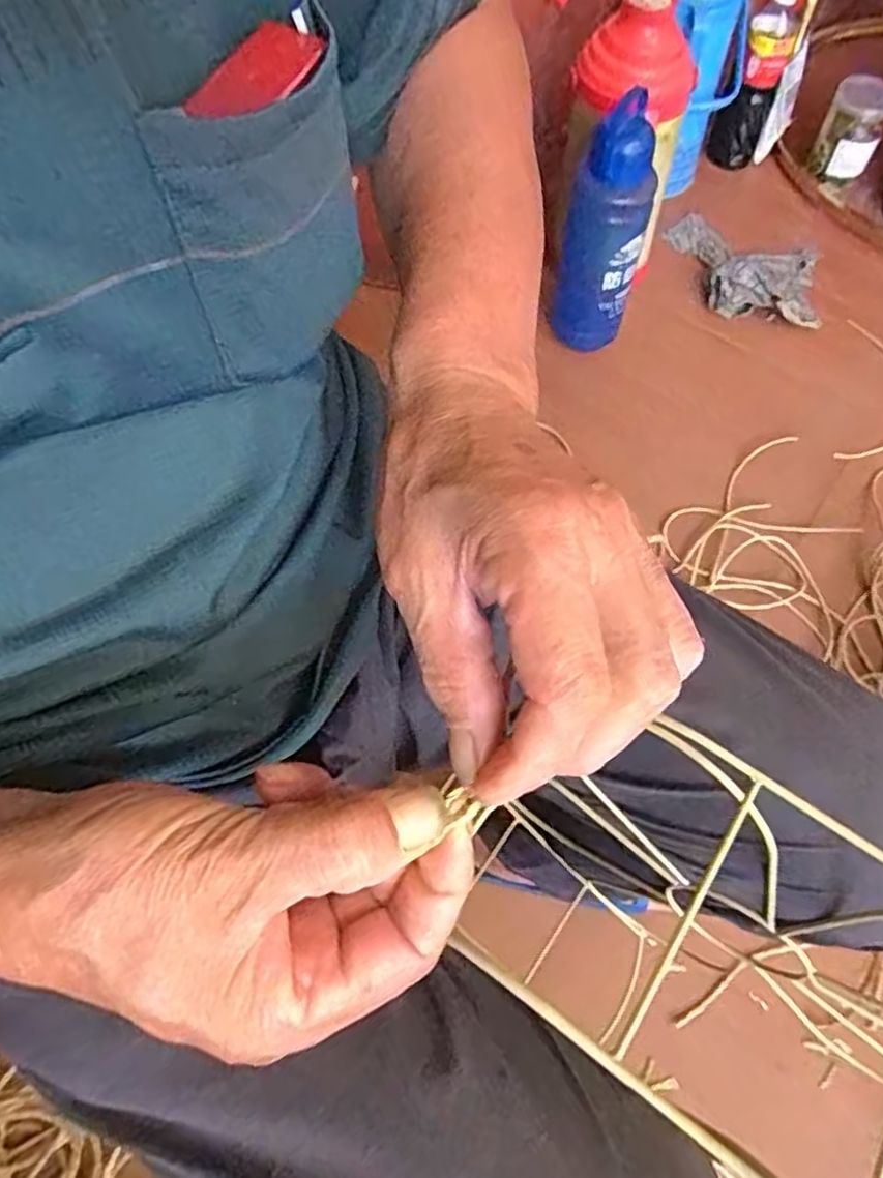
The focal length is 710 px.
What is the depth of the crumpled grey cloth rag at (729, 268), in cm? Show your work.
Opposite edges: (662, 236), (812, 283)
Physical size ≈ 25.4 cm
Size in the image = √((812 − 662)² + (283 − 236)²) = 157 px
Depth = focal length × physical size / size in the image = 710 × 25.4 / 157 = 114.9 cm
